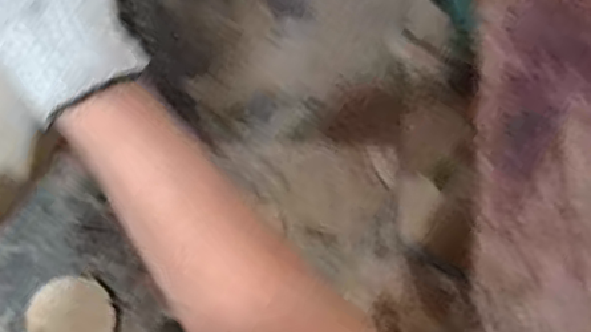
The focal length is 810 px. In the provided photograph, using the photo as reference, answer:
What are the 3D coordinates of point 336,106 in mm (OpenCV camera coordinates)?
(67, -99, 1362)

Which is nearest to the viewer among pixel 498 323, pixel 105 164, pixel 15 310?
pixel 105 164

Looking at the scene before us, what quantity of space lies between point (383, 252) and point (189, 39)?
0.477m

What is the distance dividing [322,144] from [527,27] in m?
0.711

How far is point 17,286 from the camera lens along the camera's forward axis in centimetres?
129.9

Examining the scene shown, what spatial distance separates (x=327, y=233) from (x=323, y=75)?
267 mm

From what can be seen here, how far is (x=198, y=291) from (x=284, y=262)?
3.7 cm

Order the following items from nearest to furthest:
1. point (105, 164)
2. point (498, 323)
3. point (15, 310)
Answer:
point (105, 164) < point (498, 323) < point (15, 310)

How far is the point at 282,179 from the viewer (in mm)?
1379

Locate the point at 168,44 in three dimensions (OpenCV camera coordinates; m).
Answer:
(-0.218, -0.208, 1.369)

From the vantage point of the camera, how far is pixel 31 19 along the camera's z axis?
0.965 feet

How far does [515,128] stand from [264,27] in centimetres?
75.4

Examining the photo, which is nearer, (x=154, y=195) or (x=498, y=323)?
(x=154, y=195)

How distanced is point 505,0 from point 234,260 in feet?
1.426

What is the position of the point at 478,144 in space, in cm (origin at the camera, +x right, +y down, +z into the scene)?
(14.4, -1.8, 66.0)

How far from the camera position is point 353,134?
53.69 inches

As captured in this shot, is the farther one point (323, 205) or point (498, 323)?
point (323, 205)

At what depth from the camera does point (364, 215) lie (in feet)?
4.536

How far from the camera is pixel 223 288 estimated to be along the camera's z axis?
331mm

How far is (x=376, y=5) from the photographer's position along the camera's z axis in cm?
135.7

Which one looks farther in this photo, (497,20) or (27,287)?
(27,287)

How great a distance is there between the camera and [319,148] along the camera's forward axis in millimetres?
1371

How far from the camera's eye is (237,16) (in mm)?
1355
